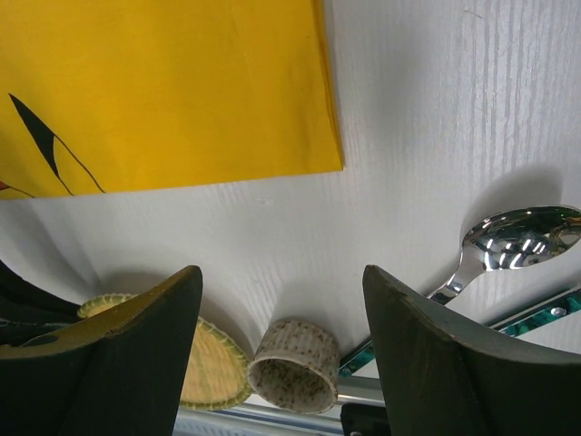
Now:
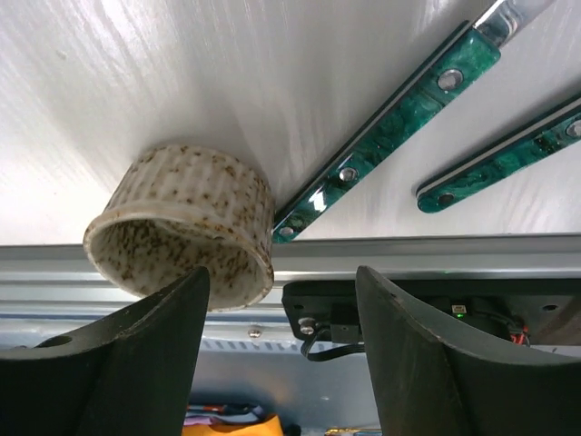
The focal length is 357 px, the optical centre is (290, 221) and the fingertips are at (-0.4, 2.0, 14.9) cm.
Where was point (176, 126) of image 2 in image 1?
[297, 312]
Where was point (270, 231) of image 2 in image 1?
[337, 370]
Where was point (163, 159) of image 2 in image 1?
[290, 328]
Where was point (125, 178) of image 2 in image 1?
[269, 334]
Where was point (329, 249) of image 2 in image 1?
[371, 384]
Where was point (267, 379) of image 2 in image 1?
out of view
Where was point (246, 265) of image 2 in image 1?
[322, 387]
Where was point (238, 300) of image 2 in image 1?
[316, 407]
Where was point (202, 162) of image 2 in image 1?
[308, 332]
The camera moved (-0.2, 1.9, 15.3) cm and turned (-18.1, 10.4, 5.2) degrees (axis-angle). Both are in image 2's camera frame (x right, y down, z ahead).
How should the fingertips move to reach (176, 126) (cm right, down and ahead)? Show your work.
Same point in image 1: (297, 312)
Lens distortion: small
Corrected for the turn = (297, 312) rotated by (18.1, -10.4, -5.2) degrees = (235, 199)
Shift in y = 199 - 126 = 73 px
Pixels from centre = 199 - 221 = -22 px
Depth = (focal length * move down - pixels from centre * move ahead) / shift = (357 * 1.9 - (-22) * 15.3) / 73 = (678.3 - (-336.6)) / 73 = 1014.9 / 73 = 13.9 cm
Right of the camera = (x - centre x) * depth / focal length = (176 - 290) * 13.9 / 357 = -4.4 cm
Down from the camera = (y - centre y) * depth / focal length = (126 - 221) * 13.9 / 357 = -3.7 cm
Offset = (right, down, depth) - fingertips = (-4.4, -3.7, 13.9) - (-0.4, 2.0, 14.9) = (-4.0, -5.7, -1.0) cm
Between the fingers? no
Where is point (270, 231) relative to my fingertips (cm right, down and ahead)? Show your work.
Same point in image 1: (337, 370)
Lens distortion: small, but the parallax is too slight for a reliable depth
Depth ~ 14.4 cm
Right of the camera = (x - centre x) * depth / focal length = (270 - 290) * 14.4 / 357 = -0.8 cm
Down from the camera = (y - centre y) * depth / focal length = (231 - 221) * 14.4 / 357 = 0.4 cm
Offset = (right, down, depth) - fingertips = (-0.8, 0.4, 14.4) - (-0.4, 2.0, 14.9) = (-0.4, -1.6, -0.5) cm
Between the fingers? maybe
